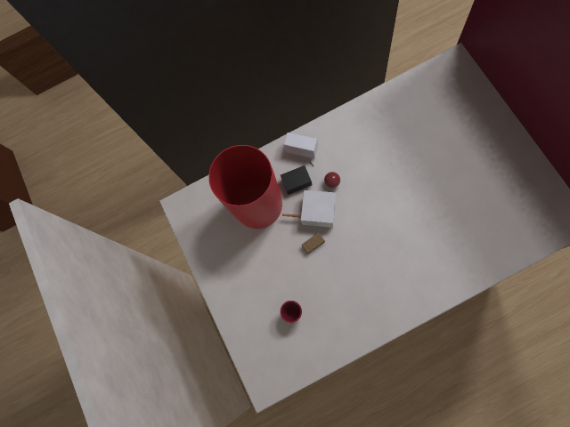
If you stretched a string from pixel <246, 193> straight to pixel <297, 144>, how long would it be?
About 17.6 centimeters.
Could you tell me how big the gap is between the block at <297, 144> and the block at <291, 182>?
About 3.3 centimeters.
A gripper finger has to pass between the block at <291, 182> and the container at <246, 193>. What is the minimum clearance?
About 1.6 centimeters.
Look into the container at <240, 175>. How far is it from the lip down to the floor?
About 22.0 centimeters.
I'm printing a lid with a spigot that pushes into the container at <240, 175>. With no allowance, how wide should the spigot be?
About 12.8 centimeters.
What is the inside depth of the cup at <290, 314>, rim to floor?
About 4.8 centimeters.
